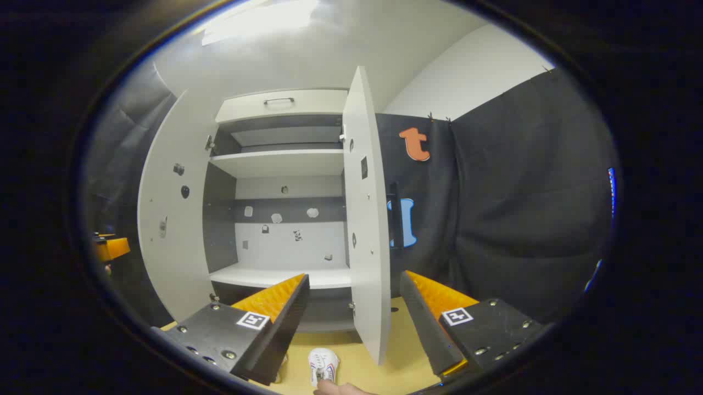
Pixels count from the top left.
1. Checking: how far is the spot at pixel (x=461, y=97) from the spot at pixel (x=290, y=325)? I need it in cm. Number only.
163.2
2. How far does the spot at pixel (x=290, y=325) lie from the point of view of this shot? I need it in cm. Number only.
8.3
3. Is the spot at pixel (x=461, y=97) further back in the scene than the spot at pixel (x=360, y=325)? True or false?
True
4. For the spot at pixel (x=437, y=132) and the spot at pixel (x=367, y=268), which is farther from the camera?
spot at pixel (x=437, y=132)
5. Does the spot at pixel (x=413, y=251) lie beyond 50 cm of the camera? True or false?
True
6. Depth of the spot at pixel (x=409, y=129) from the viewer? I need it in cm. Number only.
107.3
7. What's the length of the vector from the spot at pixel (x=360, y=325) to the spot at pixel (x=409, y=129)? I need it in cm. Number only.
122.8
